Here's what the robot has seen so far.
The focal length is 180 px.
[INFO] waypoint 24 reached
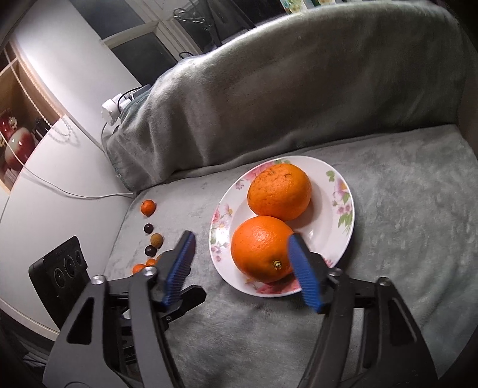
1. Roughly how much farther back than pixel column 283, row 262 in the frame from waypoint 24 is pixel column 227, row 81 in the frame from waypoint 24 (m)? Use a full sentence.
The front-to-back separation from pixel column 283, row 262 in the frame from waypoint 24 back to pixel column 227, row 81 in the frame from waypoint 24 is 0.079 meters.
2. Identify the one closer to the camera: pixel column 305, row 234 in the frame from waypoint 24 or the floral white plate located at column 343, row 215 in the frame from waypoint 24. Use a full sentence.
Comparing pixel column 305, row 234 in the frame from waypoint 24 and the floral white plate located at column 343, row 215 in the frame from waypoint 24, the smaller distance from the camera belongs to the floral white plate located at column 343, row 215 in the frame from waypoint 24.
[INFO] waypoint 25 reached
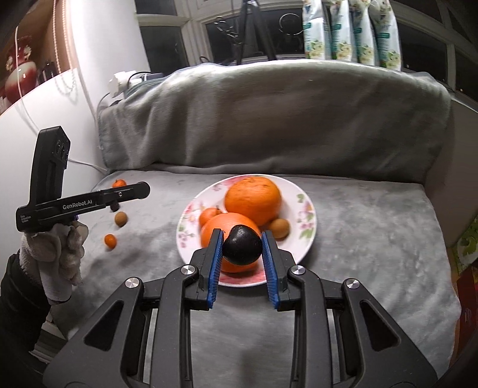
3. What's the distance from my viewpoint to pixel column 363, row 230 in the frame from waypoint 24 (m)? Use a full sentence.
Measured from the camera, pixel column 363, row 230 in the frame from waypoint 24 is 0.161 meters away.
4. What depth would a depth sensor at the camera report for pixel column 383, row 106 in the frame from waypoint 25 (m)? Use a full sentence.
Pixel column 383, row 106 in the frame from waypoint 25 lies at roughly 0.191 meters from the camera.
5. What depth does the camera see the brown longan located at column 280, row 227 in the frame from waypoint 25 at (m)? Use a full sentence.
In camera coordinates, the brown longan located at column 280, row 227 in the frame from waypoint 25 has a depth of 0.215 meters.
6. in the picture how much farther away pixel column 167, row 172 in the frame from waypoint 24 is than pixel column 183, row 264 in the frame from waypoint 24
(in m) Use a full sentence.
Along the optical axis, pixel column 167, row 172 in the frame from waypoint 24 is offset behind pixel column 183, row 264 in the frame from waypoint 24 by 0.333 meters.
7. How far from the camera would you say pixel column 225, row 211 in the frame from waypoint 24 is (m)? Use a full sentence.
The estimated depth of pixel column 225, row 211 in the frame from waypoint 24 from the camera is 0.256 meters.
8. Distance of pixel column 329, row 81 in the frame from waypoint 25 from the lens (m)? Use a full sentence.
The camera is separated from pixel column 329, row 81 in the frame from waypoint 25 by 0.207 meters.
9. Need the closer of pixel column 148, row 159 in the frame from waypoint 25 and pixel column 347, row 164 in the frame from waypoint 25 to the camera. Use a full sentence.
For pixel column 148, row 159 in the frame from waypoint 25 versus pixel column 347, row 164 in the frame from waypoint 25, closer to the camera is pixel column 347, row 164 in the frame from waypoint 25.
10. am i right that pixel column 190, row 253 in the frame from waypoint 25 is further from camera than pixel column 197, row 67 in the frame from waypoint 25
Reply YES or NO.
NO
